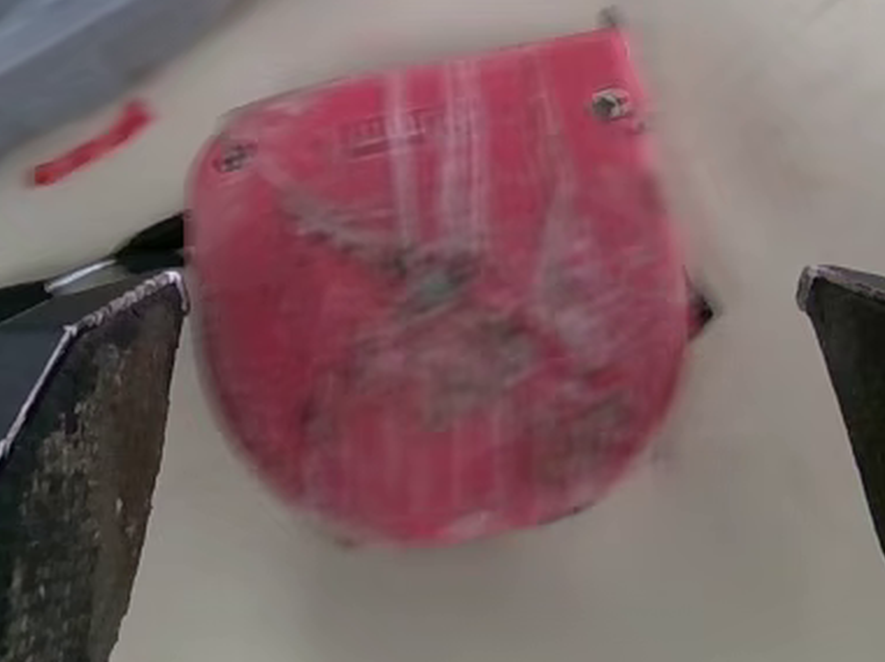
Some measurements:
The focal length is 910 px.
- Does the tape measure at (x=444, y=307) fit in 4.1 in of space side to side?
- yes
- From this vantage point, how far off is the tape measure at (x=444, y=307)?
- I'd say 99 mm.
